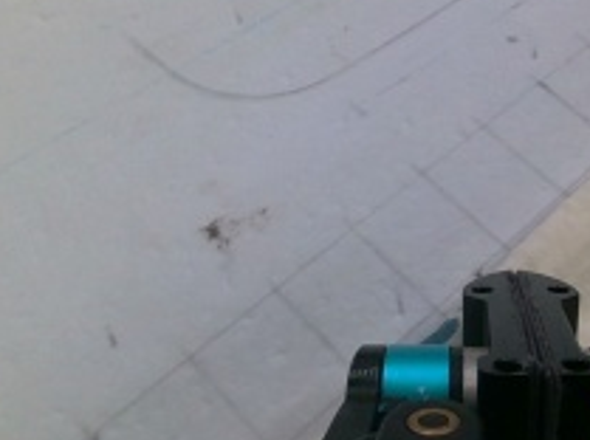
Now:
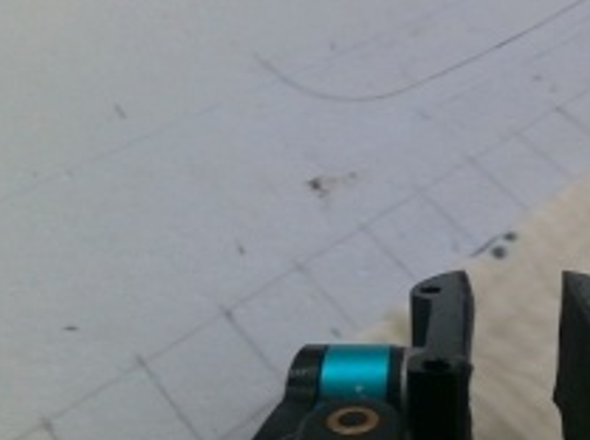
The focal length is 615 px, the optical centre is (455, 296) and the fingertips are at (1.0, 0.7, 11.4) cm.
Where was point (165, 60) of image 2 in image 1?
[12, 61]
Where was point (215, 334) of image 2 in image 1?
out of view
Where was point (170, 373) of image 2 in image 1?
out of view
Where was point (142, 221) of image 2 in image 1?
out of view
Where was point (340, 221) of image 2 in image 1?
[246, 283]
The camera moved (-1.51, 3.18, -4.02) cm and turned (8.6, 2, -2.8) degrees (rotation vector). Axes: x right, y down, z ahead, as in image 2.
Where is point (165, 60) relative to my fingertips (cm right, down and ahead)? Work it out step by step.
Same point in image 1: (12, 61)
Lens distortion: small
With the camera's turn undone = (12, 61) rotated by (-8.6, -2, 2.8) degrees = (10, 136)
Parallax in x = 10 - 165 = -155 px
Pixels from centre = 10 - 455 = -445 px
Depth = (focal length * move right - pixels from centre * move ahead) / parallax = (615 * (-1.51) - (-445) * (-4.02)) / (-155) = (-928.65 - 1788.9) / (-155) = -2717.55 / (-155) = 17.5 cm
Right of the camera = (x - centre x) * depth / focal length = (165 - 455) * 17.5 / 615 = -8.3 cm
Down from the camera = (y - centre y) * depth / focal length = (60 - 296) * 17.5 / 615 = -6.7 cm
From the fingertips = (right, down, depth) - fingertips = (-8.3, -6.7, 17.5) - (1.0, 0.7, 11.4) = (-9.3, -7.4, 6.1) cm
Between the fingers? no
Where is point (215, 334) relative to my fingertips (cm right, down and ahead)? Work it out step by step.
Same point in image 1: out of view, so can't triangulate
Estimated depth: about 13.2 cm
Right of the camera = (x - centre x) * depth / focal length = (215 - 455) * 13.2 / 615 = -5.2 cm
Down from the camera = (y - centre y) * depth / focal length = (334 - 296) * 13.2 / 615 = 0.8 cm
From the fingertips = (right, down, depth) - fingertips = (-5.2, 0.8, 13.2) - (1.0, 0.7, 11.4) = (-6.2, 0.1, 1.8) cm
Between the fingers? no
